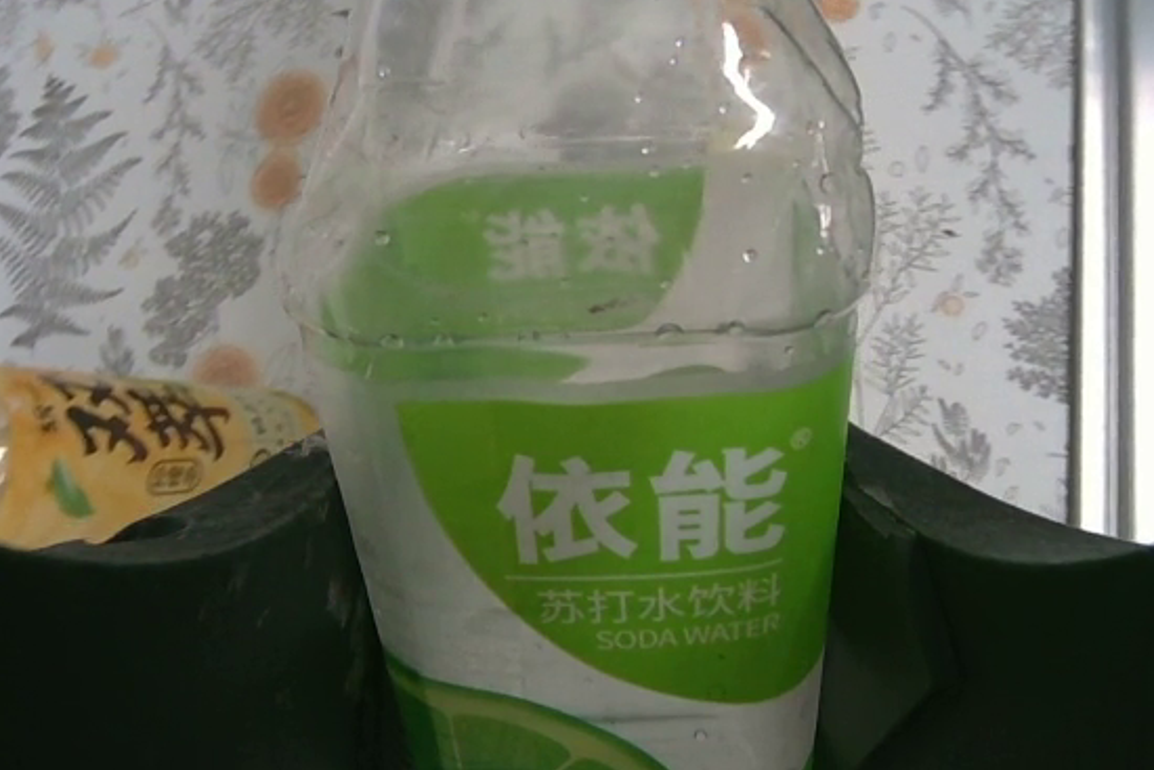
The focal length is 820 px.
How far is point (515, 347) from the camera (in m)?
0.068
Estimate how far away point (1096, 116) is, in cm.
34.0
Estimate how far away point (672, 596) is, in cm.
7.7
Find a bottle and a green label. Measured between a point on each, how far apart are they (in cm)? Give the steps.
Bottle: at (611, 364), depth: about 6.8 cm
Green label: at (653, 533), depth: about 7.3 cm
Difference across the image: about 1.6 cm
Depth difference = 7.3 - 6.8 = 0.5 cm
Straight-line distance = sqrt(difference across the image^2 + depth difference^2) = sqrt(1.6^2 + 0.5^2) = 1.7 cm
